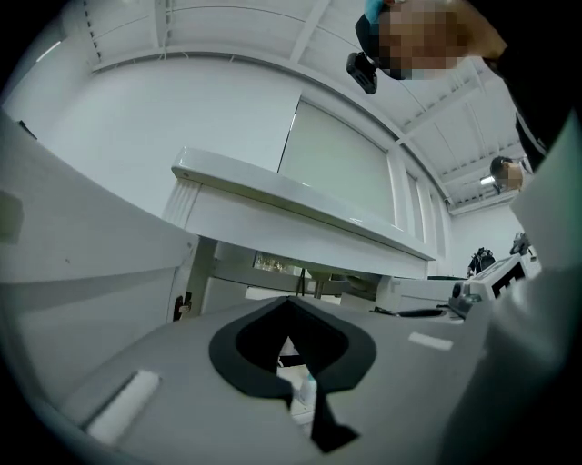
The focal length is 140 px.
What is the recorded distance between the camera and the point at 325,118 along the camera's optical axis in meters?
1.381

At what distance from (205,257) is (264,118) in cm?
105.9

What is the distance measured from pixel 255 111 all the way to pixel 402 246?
1.268 metres

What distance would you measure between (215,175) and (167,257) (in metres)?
0.140

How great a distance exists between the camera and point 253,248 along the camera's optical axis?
236 millimetres

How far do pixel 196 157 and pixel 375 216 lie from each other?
0.399 m

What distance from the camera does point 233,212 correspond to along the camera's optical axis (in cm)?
23.3

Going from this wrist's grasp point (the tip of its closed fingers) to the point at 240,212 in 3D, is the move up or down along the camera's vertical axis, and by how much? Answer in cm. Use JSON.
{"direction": "up", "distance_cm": 8.5}

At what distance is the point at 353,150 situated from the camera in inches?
56.26

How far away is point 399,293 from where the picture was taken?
0.321 meters

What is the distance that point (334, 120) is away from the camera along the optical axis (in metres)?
1.442

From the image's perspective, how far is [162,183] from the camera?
57.8 cm

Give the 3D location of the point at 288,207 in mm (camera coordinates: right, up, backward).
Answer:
(3, 43, -260)

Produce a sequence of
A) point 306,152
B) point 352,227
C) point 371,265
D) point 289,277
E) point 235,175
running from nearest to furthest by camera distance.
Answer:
1. point 235,175
2. point 352,227
3. point 371,265
4. point 289,277
5. point 306,152

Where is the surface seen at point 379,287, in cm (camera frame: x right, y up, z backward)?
(32.1, -20.1, -40.2)

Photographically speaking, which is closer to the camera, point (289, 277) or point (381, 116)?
point (289, 277)

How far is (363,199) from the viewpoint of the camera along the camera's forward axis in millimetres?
1310

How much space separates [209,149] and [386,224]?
955mm

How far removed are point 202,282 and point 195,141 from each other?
0.831m

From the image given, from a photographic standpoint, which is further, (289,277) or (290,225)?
(289,277)

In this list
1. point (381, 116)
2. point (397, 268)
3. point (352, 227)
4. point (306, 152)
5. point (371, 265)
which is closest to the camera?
point (352, 227)

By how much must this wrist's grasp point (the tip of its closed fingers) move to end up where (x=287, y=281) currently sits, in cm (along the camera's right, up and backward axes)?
(-0.5, -21.0, -56.6)

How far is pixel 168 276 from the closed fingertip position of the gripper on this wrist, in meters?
0.161

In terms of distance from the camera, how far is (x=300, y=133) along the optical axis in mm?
1185

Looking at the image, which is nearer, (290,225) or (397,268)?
(290,225)

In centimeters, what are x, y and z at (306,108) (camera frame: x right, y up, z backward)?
(23.7, 145.7, -131.4)

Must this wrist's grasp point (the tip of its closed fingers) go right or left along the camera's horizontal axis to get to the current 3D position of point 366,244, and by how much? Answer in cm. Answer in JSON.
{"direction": "right", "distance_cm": 20.5}
